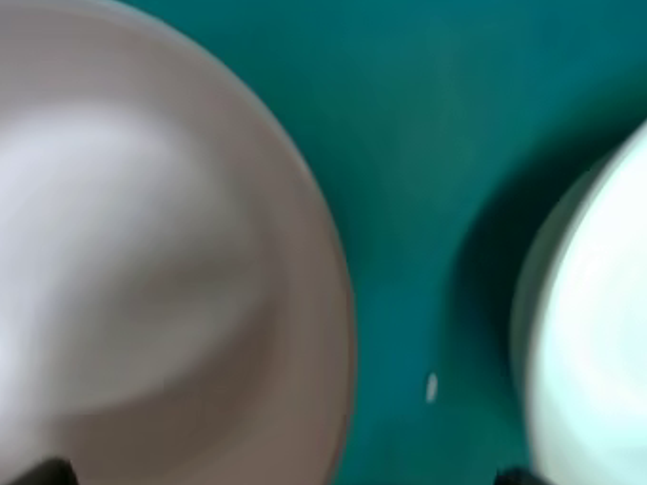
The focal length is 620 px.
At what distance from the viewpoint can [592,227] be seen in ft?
0.468

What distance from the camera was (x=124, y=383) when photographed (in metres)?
0.142

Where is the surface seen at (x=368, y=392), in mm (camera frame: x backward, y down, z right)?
(-146, 36, 10)

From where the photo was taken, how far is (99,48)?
13.1cm

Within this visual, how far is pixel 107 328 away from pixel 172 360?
0.056 ft

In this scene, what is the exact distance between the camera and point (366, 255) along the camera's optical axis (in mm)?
144

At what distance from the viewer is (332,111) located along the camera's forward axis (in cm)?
14.2

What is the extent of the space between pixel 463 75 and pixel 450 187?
0.082ft

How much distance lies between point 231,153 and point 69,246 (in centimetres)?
4.4

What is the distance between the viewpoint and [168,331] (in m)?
0.142

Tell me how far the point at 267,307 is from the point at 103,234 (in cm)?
4.1

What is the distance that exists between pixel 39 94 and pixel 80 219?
29 millimetres

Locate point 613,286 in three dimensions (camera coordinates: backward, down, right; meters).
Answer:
(-0.144, 0.010, 0.066)

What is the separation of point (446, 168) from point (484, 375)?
0.049 meters

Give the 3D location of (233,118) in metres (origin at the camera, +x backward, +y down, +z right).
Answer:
(-0.136, -0.027, -0.020)

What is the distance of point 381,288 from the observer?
0.475 ft

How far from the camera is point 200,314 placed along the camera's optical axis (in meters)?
0.141

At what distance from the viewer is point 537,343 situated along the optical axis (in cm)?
14.1
